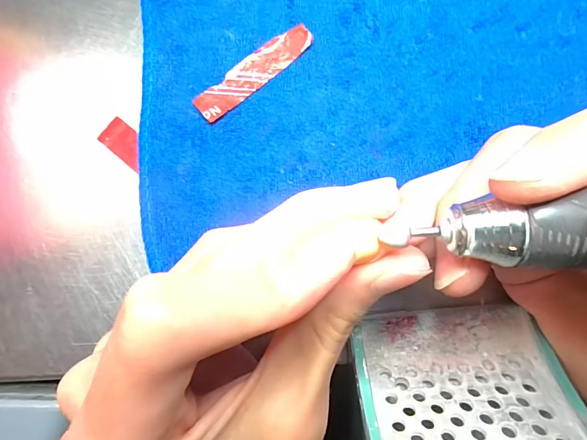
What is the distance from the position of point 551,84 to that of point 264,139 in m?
0.128

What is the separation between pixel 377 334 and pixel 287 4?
15.0 centimetres

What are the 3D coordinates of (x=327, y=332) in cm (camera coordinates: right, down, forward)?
(0.9, 3.0, 10.2)

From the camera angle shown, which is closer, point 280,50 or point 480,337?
point 480,337

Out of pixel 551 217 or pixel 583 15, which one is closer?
pixel 551 217

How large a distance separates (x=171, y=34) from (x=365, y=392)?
0.171 meters

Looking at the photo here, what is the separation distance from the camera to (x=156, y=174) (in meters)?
0.168

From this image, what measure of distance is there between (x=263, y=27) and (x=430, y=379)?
0.536 ft

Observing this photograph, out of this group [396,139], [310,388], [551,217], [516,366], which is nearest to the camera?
[551,217]

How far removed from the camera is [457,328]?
0.152 meters

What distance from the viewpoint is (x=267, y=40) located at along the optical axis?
0.572 ft

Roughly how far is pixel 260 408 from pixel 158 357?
48mm

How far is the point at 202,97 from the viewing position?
0.170 meters

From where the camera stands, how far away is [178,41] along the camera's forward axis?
0.576 feet

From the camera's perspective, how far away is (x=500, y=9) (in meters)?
0.173

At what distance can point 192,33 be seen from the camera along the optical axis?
0.577 ft

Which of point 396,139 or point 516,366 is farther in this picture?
point 396,139

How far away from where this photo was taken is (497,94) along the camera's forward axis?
0.554ft

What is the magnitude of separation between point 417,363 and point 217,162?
11.7cm

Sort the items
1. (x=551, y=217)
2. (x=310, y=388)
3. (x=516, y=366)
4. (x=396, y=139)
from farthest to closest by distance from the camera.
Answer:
(x=396, y=139), (x=516, y=366), (x=310, y=388), (x=551, y=217)

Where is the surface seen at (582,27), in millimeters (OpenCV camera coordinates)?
(129, -86, 171)

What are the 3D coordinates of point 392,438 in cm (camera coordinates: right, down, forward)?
(3.2, 7.2, 12.7)

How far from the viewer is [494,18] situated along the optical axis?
0.173 metres
